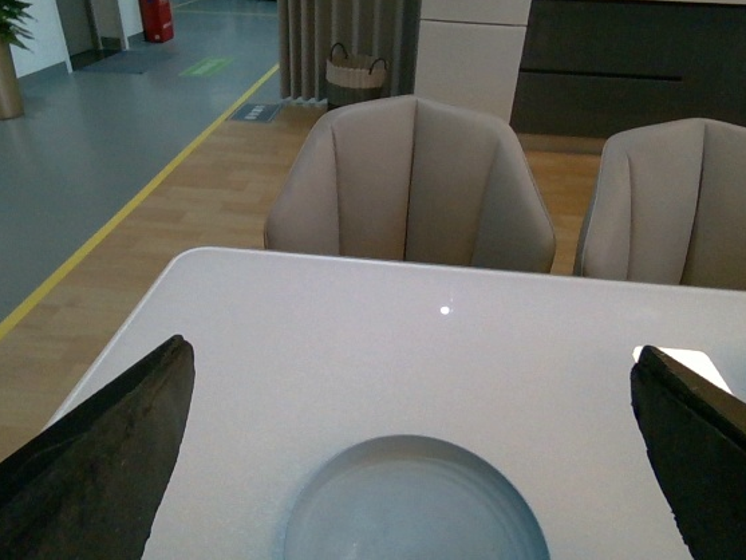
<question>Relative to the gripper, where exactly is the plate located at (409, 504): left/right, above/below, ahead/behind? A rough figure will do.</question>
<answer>Approximately 3 cm right, 34 cm down and 20 cm forward.</answer>
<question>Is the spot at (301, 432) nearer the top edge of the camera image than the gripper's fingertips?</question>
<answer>No.</answer>
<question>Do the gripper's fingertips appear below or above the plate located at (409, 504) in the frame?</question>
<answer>The gripper's fingertips appear above the plate located at (409, 504) in the frame.</answer>
